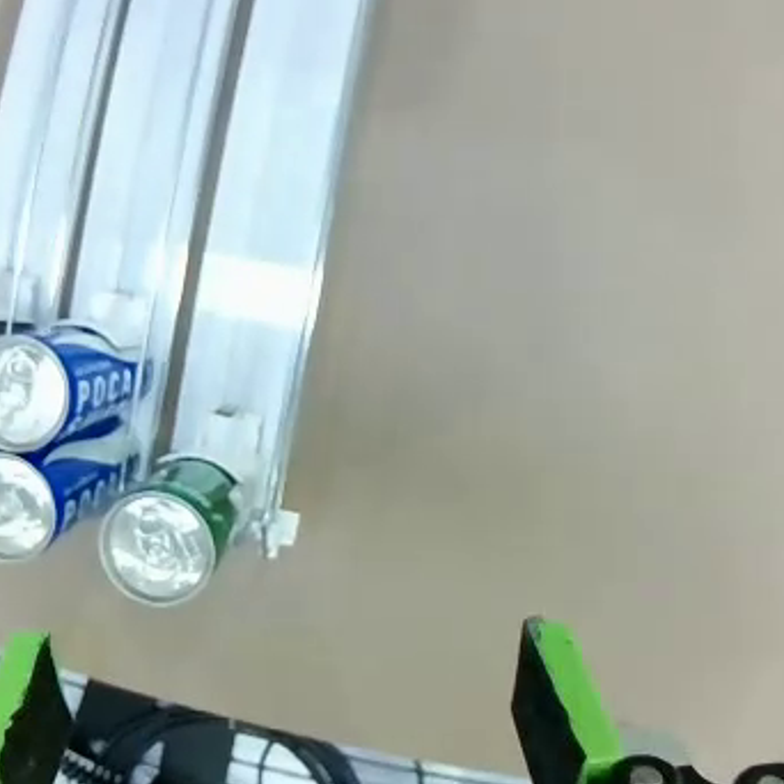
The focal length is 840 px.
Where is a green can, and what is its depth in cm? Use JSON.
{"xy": [166, 532], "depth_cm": 35.0}
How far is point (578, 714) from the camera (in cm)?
10.6
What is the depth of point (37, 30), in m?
0.469
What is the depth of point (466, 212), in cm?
46.1
